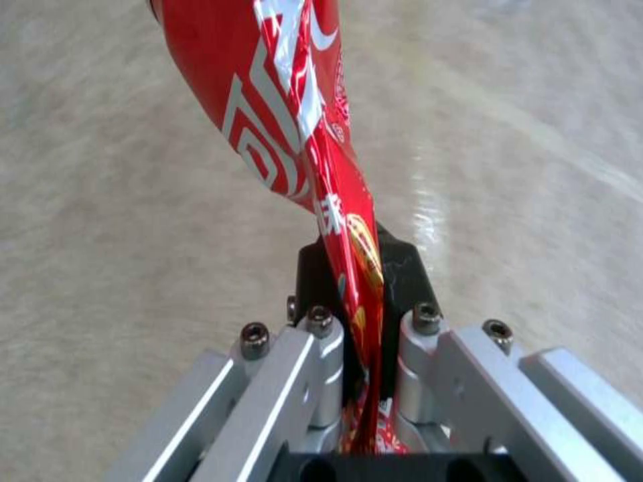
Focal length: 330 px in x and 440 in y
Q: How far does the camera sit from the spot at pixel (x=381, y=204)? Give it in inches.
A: About 12.5 in.
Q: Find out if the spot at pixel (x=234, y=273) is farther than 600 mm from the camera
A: No.
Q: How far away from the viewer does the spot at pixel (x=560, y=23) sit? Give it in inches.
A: It's about 27.0 in away.
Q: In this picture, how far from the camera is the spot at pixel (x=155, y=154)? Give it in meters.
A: The depth is 0.237 m.
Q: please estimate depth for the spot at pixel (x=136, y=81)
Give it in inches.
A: Looks like 9.8 in.
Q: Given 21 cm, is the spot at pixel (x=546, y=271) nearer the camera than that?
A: No.
